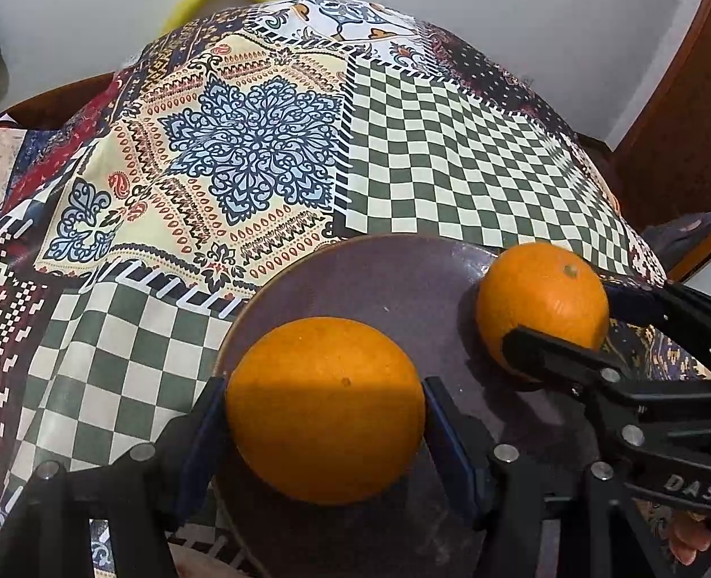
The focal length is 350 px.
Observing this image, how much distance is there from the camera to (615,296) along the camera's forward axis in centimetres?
14.4

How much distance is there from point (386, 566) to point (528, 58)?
169.4cm

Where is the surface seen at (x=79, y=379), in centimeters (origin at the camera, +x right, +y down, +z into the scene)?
(-9.9, 3.3, 9.5)

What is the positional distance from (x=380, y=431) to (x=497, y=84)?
15.81 inches

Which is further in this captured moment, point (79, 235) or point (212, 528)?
point (79, 235)

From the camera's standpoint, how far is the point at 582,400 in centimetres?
9.4

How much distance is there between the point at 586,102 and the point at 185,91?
1.997m

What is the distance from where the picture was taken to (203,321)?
14.0 cm

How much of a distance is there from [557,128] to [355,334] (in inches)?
16.26

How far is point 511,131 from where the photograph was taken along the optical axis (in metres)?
0.290

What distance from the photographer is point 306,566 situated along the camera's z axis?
86 mm

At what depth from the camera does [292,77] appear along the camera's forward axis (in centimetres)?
23.2

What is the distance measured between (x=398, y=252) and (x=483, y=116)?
20.5 cm

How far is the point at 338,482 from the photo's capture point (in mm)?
87

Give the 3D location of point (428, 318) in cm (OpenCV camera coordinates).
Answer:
(3.4, 1.4, 16.3)

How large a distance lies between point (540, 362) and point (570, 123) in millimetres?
2035

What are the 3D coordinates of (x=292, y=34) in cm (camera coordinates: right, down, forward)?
(-5.2, -23.1, 25.3)

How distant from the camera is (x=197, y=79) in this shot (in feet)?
0.651

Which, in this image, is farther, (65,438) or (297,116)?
(297,116)

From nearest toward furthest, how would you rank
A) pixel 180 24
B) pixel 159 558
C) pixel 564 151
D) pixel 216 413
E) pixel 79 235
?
pixel 159 558 → pixel 216 413 → pixel 79 235 → pixel 564 151 → pixel 180 24

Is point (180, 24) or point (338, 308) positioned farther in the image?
point (180, 24)

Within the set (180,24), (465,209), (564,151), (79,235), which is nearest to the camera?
(79,235)

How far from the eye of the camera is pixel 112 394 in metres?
0.102
